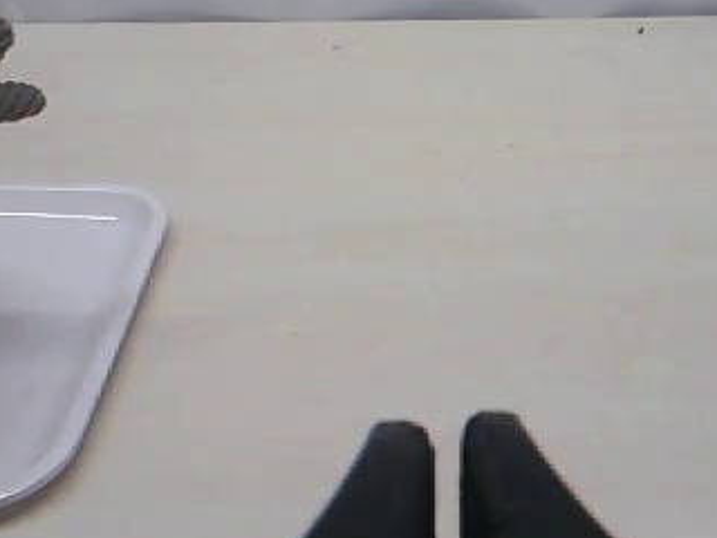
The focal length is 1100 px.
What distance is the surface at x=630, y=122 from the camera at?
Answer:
57.9 cm
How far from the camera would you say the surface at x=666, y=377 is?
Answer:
41.1 cm
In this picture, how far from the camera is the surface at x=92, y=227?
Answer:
50.3 cm
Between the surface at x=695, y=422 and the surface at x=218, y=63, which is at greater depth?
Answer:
the surface at x=218, y=63
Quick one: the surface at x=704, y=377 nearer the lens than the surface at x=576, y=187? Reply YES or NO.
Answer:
YES
